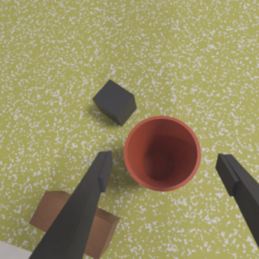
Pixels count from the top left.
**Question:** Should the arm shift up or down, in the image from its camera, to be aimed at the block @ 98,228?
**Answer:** Camera frame says down.

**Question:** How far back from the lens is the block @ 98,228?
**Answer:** 19.4 centimeters, roughly.

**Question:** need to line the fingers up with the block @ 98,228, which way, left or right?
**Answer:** The block @ 98,228? left.

